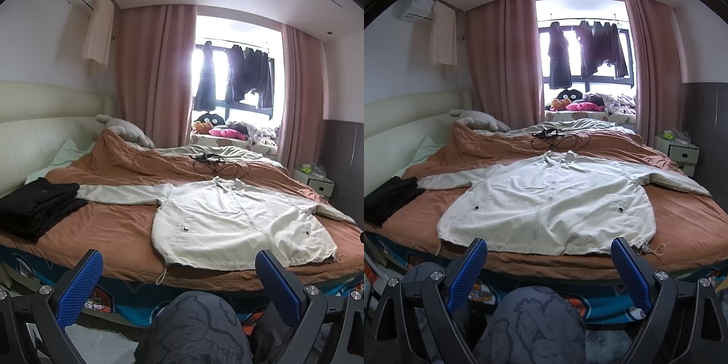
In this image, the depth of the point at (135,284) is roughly 0.441 meters.
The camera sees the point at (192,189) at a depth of 0.952 meters.
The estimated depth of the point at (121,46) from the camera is 1.701 meters.
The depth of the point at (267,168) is 1.269 meters.
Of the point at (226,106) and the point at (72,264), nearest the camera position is the point at (72,264).
